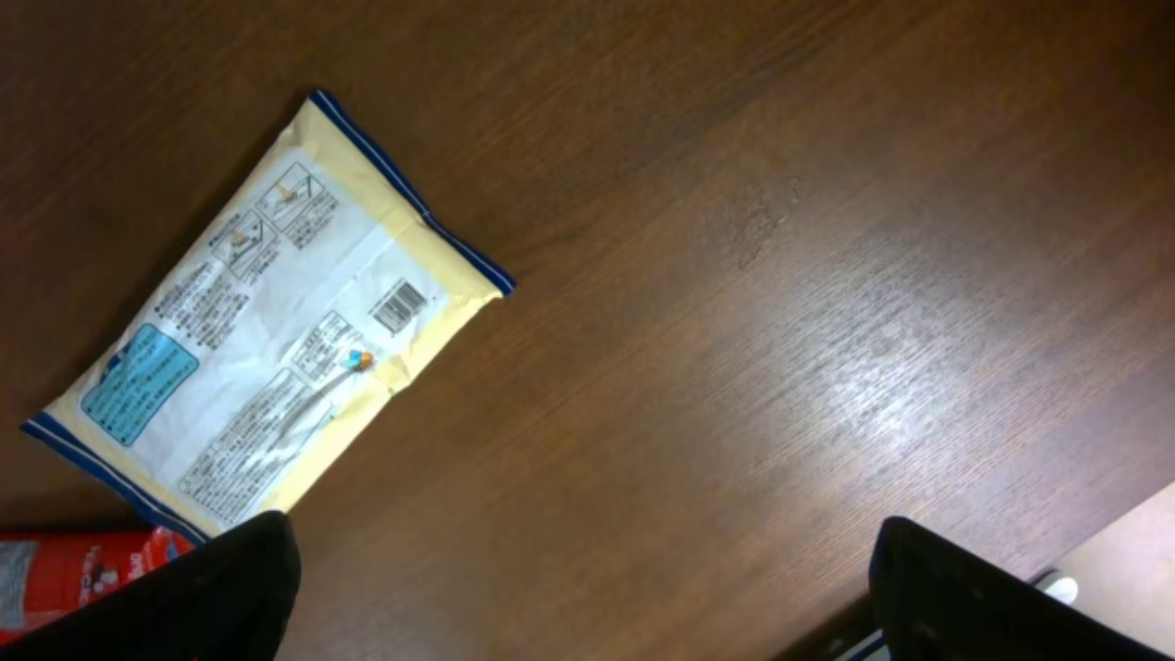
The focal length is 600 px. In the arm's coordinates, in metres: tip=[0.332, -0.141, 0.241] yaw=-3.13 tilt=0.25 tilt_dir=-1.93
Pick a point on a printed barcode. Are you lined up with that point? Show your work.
Printed barcode: pixel (401, 305)
Where the gripper would land: (543, 306)
Error right in the image: about -0.073 m
Error up in the image: about 0.006 m
Image right, in the arm's axes = (cos(yaw), sin(yaw)) = (cos(-3.13), sin(-3.13)) = (-1.000, -0.012)
Image up, in the arm's axes = (-sin(yaw), cos(yaw)) = (0.012, -1.000)
Move = error right * image right + error up * image up = -0.073 * (-1.000, -0.012) + 0.006 * (0.012, -1.000) = (0.073, -0.005) m
Goal = tip + move = (0.332, -0.141) + (0.073, -0.005) = (0.405, -0.146) m
Length of the move = sqrt(0.073^2 + (-0.005)^2) = 0.073 m
Lined up (within 0.02 m)? 0.073 >= 0.02, so no
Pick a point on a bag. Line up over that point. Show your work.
Bag: pixel (324, 287)
Where the gripper would land: (543, 306)
Error right in the image: about -0.111 m
Error up in the image: about 0.015 m
Image right, in the arm's axes = (cos(yaw), sin(yaw)) = (cos(-3.13), sin(-3.13)) = (-1.000, -0.012)
Image up, in the arm's axes = (-sin(yaw), cos(yaw)) = (0.012, -1.000)
Move = error right * image right + error up * image up = -0.111 * (-1.000, -0.012) + 0.015 * (0.012, -1.000) = (0.111, -0.014) m
Goal = tip + move = (0.332, -0.141) + (0.111, -0.014) = (0.443, -0.155) m
Length of the move = sqrt(0.111^2 + (-0.014)^2) = 0.112 m
Already lined up (within 0.02 m)? 0.112 >= 0.02, so no
